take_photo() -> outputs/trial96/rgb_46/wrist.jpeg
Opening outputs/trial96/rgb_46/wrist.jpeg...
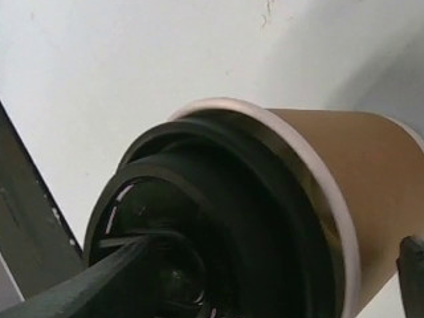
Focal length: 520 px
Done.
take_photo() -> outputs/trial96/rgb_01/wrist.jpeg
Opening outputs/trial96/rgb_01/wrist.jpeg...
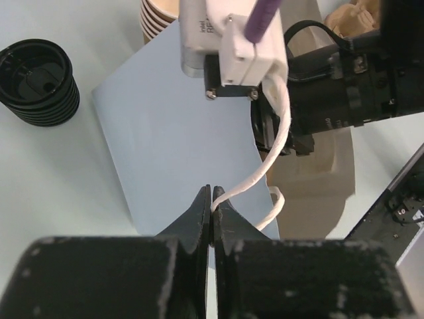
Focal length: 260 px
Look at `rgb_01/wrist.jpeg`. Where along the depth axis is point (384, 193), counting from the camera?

About 56.0 cm

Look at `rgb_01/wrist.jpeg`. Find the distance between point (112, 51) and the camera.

About 42.5 cm

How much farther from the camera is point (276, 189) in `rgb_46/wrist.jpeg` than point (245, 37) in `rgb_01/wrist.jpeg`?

3.3 cm

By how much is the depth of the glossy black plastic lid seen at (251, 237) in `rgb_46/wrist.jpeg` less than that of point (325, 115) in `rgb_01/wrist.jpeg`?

4.2 cm

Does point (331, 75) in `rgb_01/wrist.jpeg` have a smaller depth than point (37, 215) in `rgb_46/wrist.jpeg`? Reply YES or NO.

YES

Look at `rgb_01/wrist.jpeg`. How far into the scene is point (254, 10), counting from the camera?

About 8.6 cm

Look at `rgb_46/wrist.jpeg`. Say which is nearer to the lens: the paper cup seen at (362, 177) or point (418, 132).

The paper cup seen at (362, 177)

